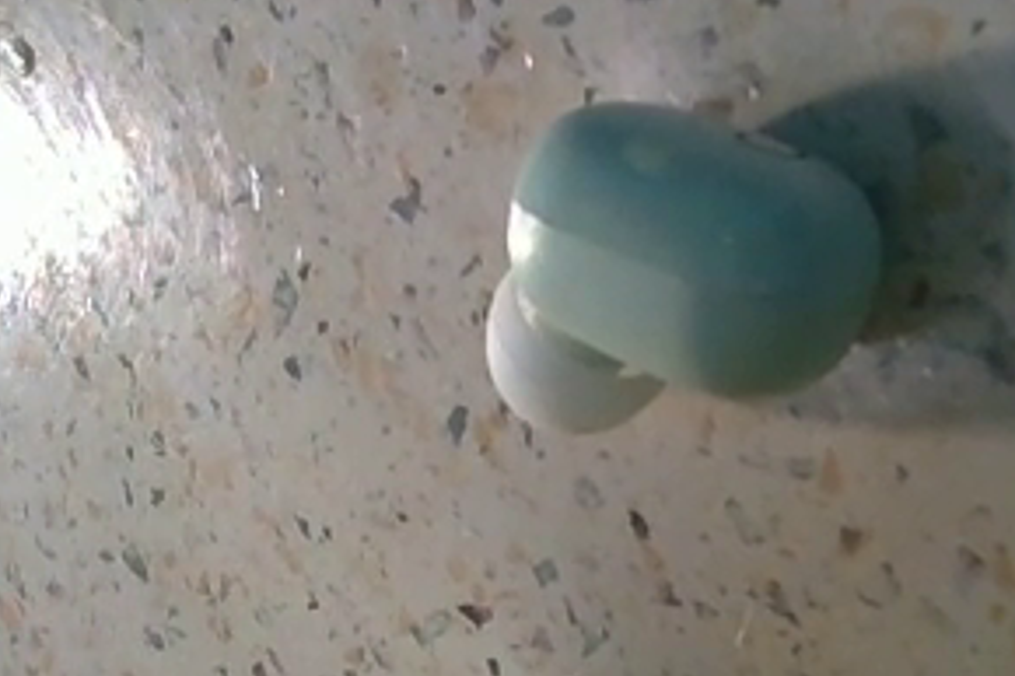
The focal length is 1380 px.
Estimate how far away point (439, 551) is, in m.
0.109
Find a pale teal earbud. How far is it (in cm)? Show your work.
Location: (698, 257)
Edges: (510, 248), (863, 321)
Span in pixels = sqrt((863 - 510)^2 + (321 - 248)^2) = 360 px
Real span: about 2.0 cm
Depth = focal length * real span / span in pixels = 1380 * 2.0 / 360 = 7.7 cm
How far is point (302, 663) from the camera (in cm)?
12.4
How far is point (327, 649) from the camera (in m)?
0.121
